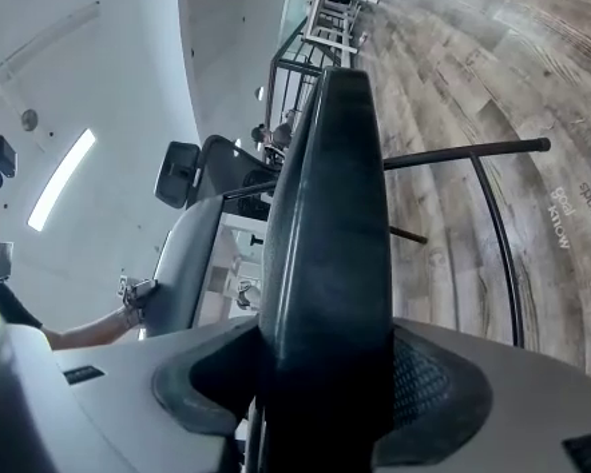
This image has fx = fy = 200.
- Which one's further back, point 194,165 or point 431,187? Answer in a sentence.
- Point 194,165 is farther.
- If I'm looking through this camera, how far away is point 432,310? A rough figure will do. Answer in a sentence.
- I'd say 20 inches.
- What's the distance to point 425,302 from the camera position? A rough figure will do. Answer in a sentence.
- Point 425,302 sits about 21 inches away.
